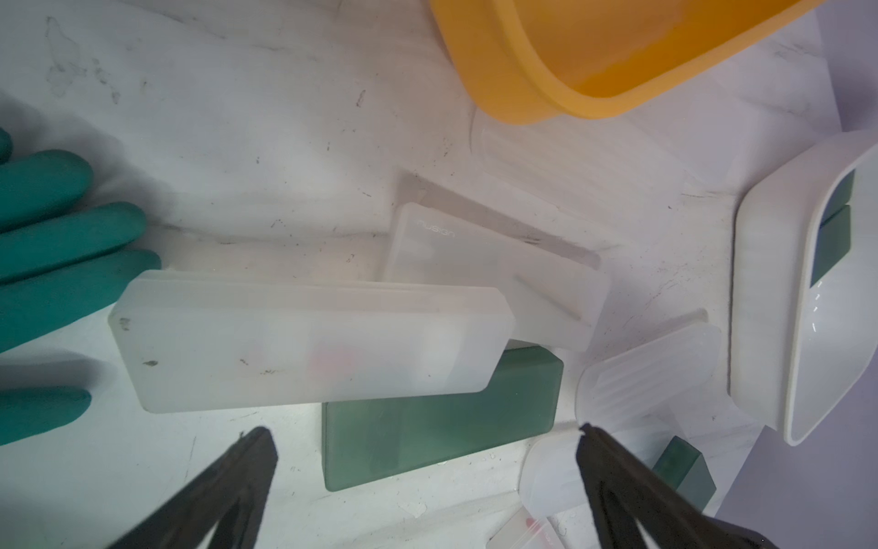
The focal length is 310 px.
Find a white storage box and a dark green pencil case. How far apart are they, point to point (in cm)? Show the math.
White storage box: pixel (760, 285), depth: about 36.2 cm
Dark green pencil case: pixel (441, 413), depth: about 22.9 cm
Offset in the image plane: about 38.9 cm
Depth offset = 36.2 - 22.9 = 13.3 cm
Straight-line distance = sqrt(offset in the image plane^2 + depth offset^2) = sqrt(38.9^2 + 13.3^2) = 41.1 cm
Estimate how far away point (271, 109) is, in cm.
16.7
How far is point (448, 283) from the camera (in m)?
0.222
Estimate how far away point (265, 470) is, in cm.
9.0
